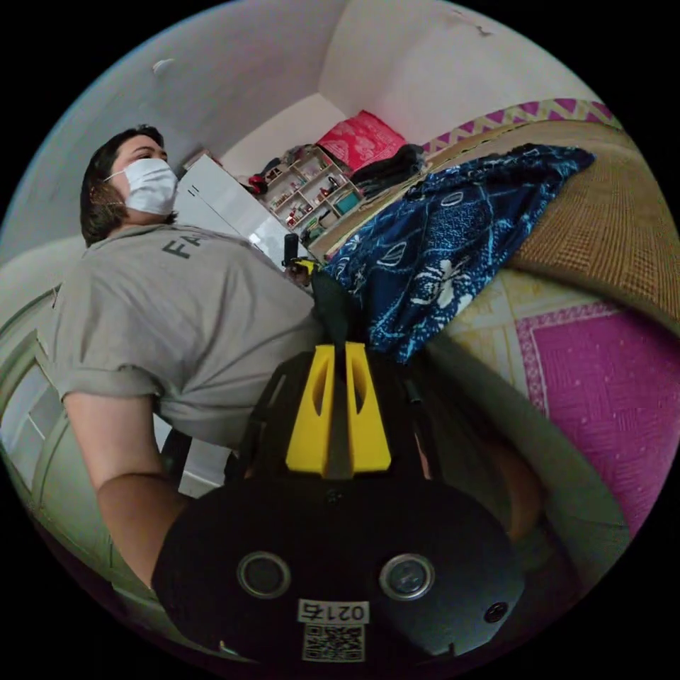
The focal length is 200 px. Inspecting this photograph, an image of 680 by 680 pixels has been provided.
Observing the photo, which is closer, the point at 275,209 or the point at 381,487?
the point at 381,487

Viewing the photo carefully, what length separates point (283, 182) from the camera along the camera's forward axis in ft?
7.243

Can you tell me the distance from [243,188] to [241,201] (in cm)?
16.9

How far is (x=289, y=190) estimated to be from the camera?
7.496 ft

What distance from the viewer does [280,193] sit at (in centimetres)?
228.2

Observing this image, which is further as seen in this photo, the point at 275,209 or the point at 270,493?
the point at 275,209

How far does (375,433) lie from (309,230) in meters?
2.966

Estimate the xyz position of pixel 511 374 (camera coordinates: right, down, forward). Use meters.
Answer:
(0.140, 0.024, 0.129)

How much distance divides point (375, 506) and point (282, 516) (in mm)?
24

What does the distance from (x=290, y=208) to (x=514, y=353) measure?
3.109 metres

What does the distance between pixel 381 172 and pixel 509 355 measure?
102.2 centimetres

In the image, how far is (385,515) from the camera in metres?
0.040

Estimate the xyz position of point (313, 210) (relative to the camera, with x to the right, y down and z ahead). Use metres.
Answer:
(-0.398, -1.874, 2.442)

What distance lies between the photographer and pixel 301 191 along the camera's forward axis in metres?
2.321

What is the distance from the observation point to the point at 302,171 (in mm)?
2168

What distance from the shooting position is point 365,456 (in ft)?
0.200

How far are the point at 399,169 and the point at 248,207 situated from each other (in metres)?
2.028

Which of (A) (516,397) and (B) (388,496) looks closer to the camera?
(B) (388,496)

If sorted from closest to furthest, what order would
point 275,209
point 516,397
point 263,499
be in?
point 263,499
point 516,397
point 275,209

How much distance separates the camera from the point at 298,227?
8.293ft

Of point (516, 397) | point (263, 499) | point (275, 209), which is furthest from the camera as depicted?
point (275, 209)

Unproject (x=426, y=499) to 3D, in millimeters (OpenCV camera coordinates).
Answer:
(23, 43, 43)

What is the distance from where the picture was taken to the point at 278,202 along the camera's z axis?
2.329 meters
